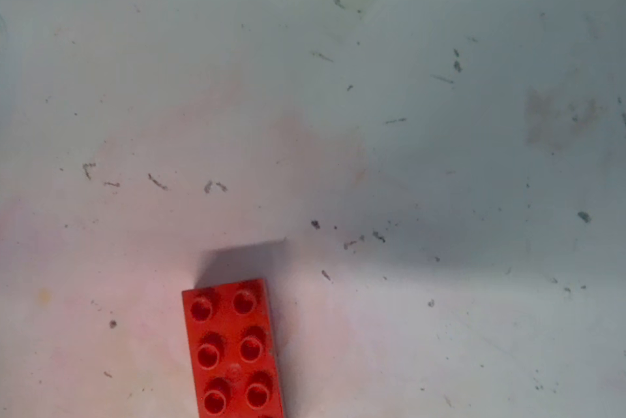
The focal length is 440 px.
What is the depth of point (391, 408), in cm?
18.1
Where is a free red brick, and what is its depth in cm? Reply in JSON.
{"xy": [235, 373], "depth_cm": 16.7}
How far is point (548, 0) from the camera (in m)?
0.18
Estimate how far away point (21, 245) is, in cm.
19.4
